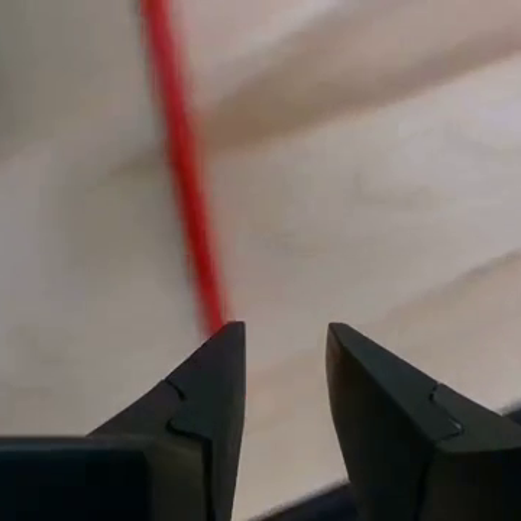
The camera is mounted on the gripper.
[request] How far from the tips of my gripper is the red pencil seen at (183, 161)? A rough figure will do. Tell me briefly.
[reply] Roughly 6 cm.
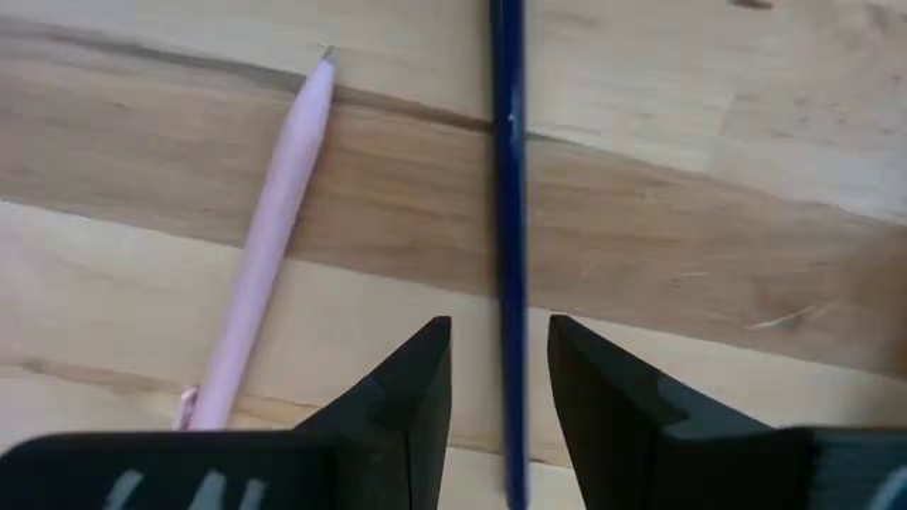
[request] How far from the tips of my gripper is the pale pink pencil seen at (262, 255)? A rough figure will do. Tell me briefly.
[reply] Roughly 6 cm.
